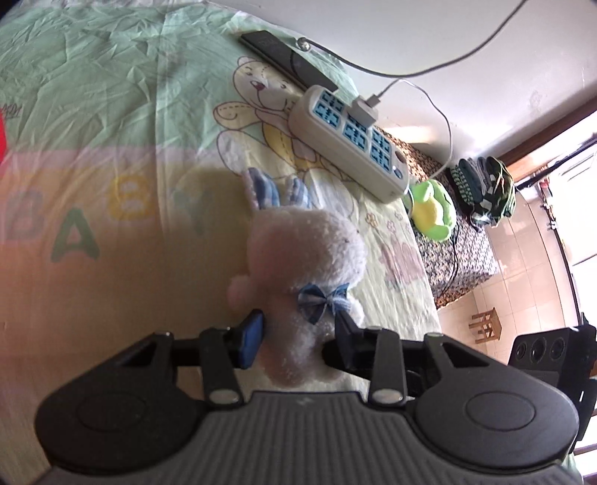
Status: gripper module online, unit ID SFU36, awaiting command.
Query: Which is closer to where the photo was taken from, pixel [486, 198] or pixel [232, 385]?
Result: Pixel [232, 385]
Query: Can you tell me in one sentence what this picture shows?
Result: A black gripper is positioned around a fluffy stuffed rabbit lying on a cartoon-printed cover.
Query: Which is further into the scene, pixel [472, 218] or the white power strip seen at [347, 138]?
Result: Pixel [472, 218]
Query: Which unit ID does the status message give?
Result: SFU36
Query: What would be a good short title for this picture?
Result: Gripper reaching for a plush bunny
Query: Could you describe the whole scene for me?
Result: A pale plush rabbit with a blue bow lies between the jaws of a black gripper on a cover printed with a cartoon bear and letters. Beyond it are a white power strip with a charger plugged in and a dark phone. Off to the right, a tiled floor can be seen below.
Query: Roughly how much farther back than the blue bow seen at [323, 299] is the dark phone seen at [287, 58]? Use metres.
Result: 0.200 meters
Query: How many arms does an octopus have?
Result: An octopus has eight arms.
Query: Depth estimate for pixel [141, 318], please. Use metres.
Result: 0.138 meters
